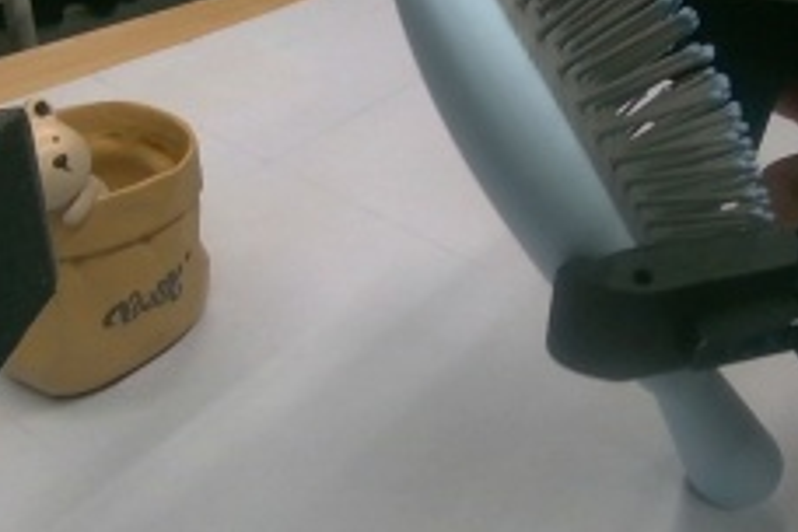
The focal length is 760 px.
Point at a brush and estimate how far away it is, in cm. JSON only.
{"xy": [586, 103], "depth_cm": 12.2}
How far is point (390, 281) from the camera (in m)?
0.335
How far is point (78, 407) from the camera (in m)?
0.261
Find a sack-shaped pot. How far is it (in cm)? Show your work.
Position in the image: (124, 309)
Endpoints: (93, 389), (154, 109)
Size in the image = √((154 − 93)² + (389 − 109)²) = 287 px
Actual size ≈ 10.2 cm
Depth = focal length × actual size ÷ size in the image = 760 × 10.2 ÷ 287 = 27.0 cm
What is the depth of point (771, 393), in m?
0.299
